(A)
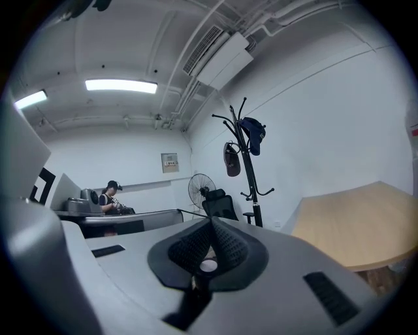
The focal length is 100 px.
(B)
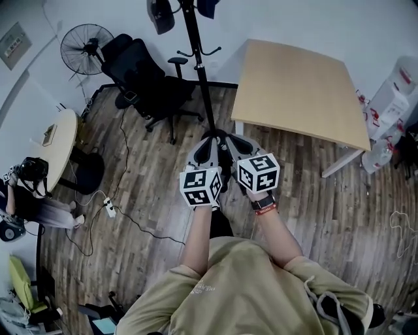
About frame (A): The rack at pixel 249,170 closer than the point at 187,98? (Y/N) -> Y
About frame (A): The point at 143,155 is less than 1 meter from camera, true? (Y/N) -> N
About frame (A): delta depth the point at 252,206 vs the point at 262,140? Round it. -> 0.3 meters
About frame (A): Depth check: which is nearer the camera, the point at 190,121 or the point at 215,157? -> the point at 215,157
